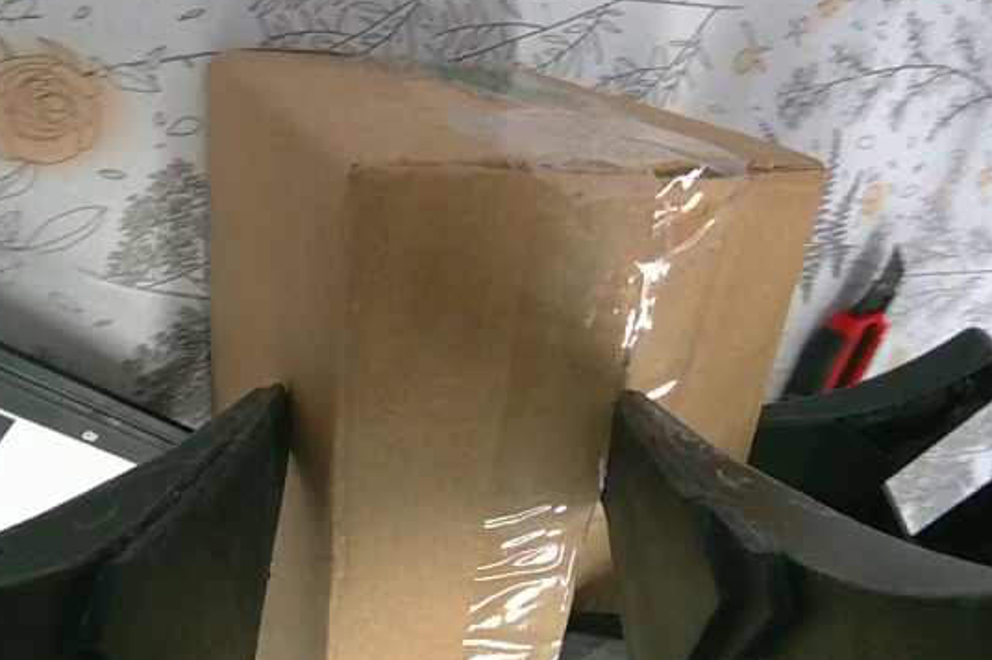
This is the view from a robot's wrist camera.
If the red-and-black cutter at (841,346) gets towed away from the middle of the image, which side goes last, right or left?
left
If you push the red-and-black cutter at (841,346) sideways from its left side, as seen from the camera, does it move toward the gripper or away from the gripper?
away from the gripper
